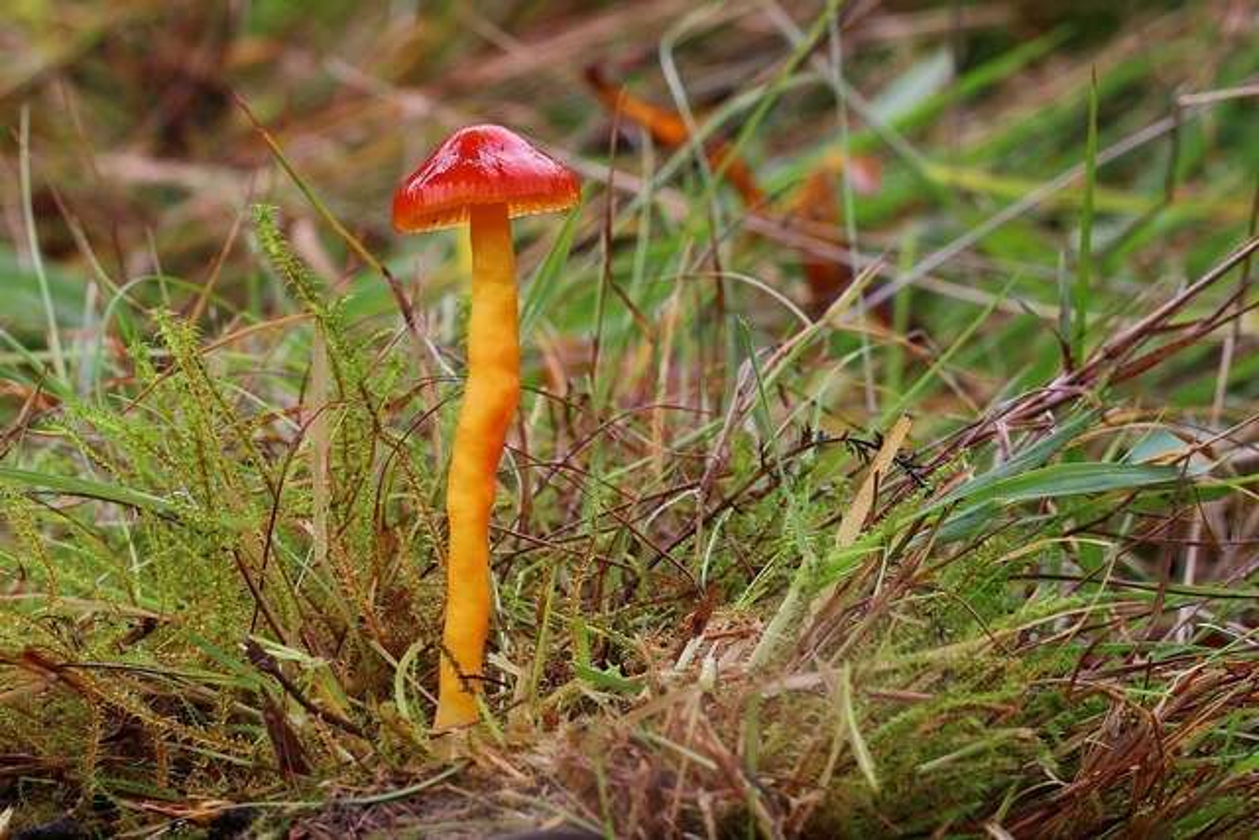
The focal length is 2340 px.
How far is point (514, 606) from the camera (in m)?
0.313
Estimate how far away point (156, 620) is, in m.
0.304
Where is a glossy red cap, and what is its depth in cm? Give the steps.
Position in the image: (482, 180)
Edges: (394, 195), (567, 168)
Size in the image = √((567 − 394)² + (195 − 168)²) = 175 px
Real size ≈ 2.1 cm
Distance = focal length × real size / size in the image = 2340 × 2.1 / 175 = 28.1 cm
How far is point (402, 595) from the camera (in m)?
0.306
